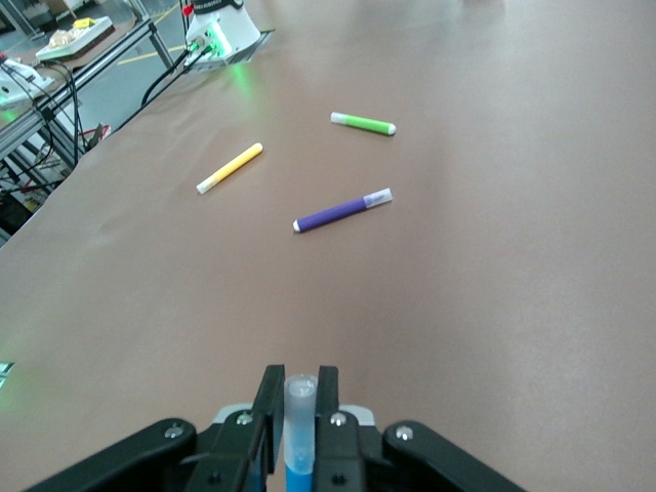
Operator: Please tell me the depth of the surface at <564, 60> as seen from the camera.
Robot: 60.7 centimeters.
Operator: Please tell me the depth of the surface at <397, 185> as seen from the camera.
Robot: 52.6 centimeters.
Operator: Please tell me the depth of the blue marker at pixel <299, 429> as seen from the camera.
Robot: 15.1 centimeters.
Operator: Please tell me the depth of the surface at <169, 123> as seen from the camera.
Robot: 89.1 centimeters.
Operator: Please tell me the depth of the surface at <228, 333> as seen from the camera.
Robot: 44.0 centimeters.
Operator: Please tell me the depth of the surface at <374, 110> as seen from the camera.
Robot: 67.0 centimeters.
